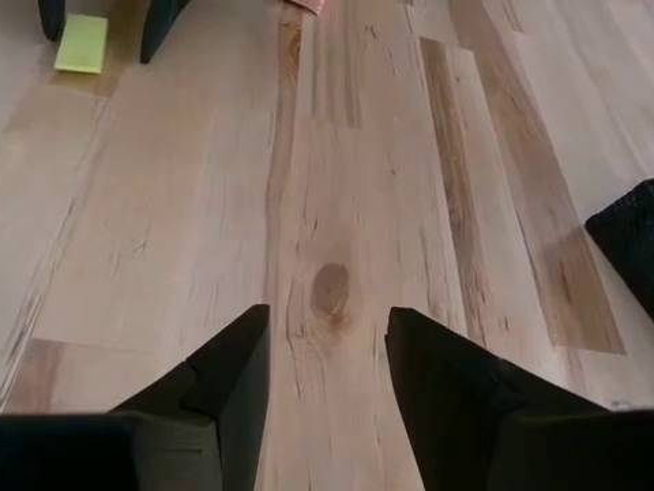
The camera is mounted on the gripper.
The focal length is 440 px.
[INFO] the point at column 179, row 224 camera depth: 18.9 cm
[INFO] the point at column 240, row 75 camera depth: 25.1 cm
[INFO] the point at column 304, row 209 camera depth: 21.4 cm
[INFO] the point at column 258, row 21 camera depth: 28.3 cm
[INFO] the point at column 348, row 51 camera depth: 29.5 cm
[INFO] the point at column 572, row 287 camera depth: 24.2 cm
